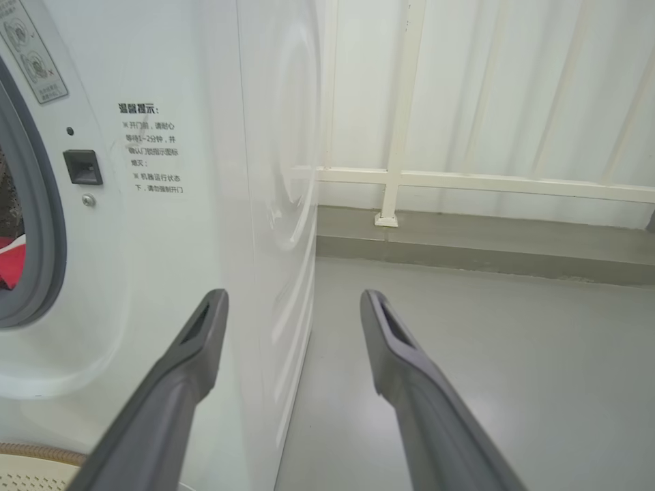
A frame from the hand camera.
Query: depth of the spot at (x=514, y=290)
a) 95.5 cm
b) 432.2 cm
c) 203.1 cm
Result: a
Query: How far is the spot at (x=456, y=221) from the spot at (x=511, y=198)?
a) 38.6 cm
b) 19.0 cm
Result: b
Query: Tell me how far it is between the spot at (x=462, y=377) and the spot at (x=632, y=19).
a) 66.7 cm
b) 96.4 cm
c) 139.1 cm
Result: b
